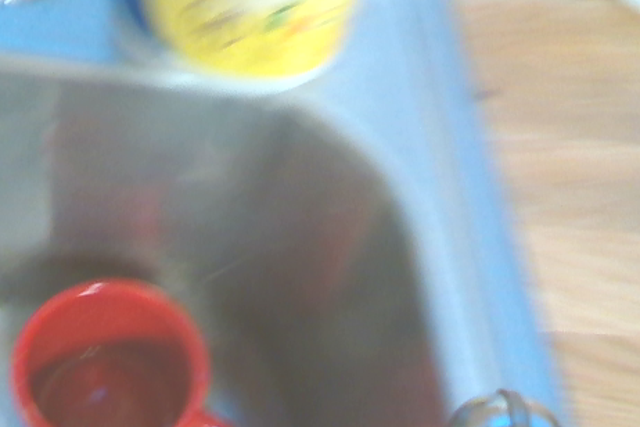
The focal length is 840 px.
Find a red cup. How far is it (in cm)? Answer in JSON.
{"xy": [111, 369], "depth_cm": 45.1}
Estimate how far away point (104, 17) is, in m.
0.332
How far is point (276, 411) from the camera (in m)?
0.446
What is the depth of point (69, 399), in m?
0.439
